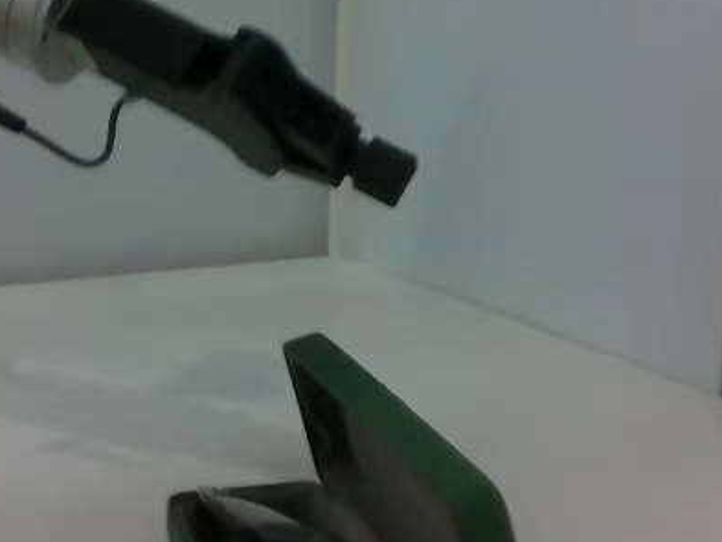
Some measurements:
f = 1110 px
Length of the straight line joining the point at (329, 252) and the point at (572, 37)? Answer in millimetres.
337 mm

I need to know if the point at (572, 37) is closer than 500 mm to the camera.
No

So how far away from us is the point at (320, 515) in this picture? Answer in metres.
0.436 m

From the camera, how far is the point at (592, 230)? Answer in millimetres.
711 mm

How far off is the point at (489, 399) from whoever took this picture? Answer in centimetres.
64.5 cm

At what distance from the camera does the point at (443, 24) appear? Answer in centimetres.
80.1 cm

